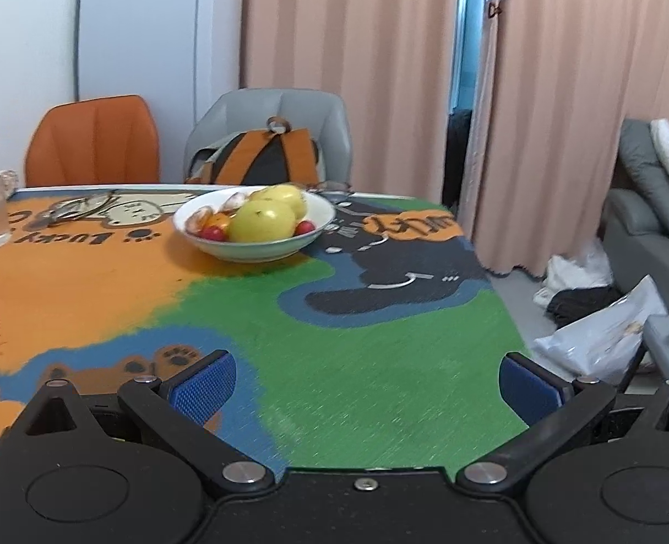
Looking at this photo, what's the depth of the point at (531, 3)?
132.3 cm.
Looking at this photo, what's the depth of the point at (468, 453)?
24.2 cm.
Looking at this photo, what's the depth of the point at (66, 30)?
102.9 cm.
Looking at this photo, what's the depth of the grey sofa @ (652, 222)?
150.2 cm.
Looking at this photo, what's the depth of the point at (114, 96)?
115.9 cm.
